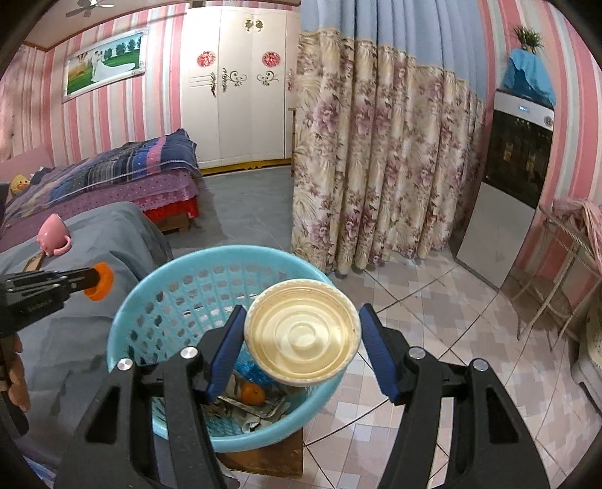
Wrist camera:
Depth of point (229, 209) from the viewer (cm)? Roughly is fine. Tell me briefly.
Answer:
Along the camera's viewing axis, point (229, 209) is 163 cm out.
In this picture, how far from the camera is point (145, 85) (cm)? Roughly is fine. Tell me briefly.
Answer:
Looking through the camera, point (145, 85) is about 190 cm away.
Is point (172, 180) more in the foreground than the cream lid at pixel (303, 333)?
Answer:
No.
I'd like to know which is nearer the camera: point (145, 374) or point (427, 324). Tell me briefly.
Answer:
From the camera's viewpoint, the closer of point (145, 374) and point (427, 324) is point (145, 374).
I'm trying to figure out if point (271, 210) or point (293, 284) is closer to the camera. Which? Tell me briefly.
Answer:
Looking at point (271, 210) and point (293, 284), the camera sits closer to point (293, 284).
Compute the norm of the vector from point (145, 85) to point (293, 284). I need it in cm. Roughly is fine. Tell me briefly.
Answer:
The 3D distance between point (145, 85) and point (293, 284) comes to 339 cm.
